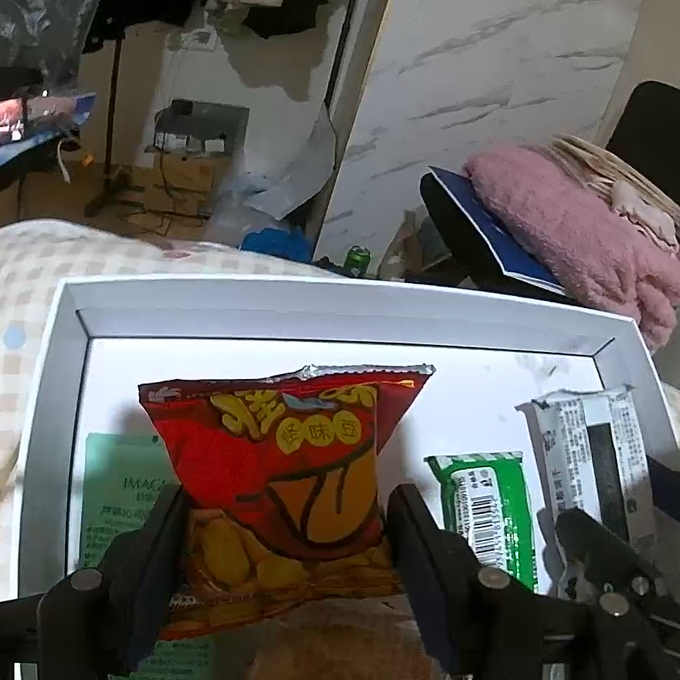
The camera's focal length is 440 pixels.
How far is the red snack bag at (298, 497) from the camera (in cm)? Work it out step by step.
Physical span ~ 5.5 cm
Edges: (284, 375), (310, 597)
Apparent span = sqrt((310 - 284)**2 + (597 - 375)**2) = 224 px
Distance = focal length * physical span / apparent span = 440 * 5.5 / 224 = 10.8 cm
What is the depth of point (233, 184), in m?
1.371
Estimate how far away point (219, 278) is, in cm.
14.2
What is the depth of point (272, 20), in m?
0.902
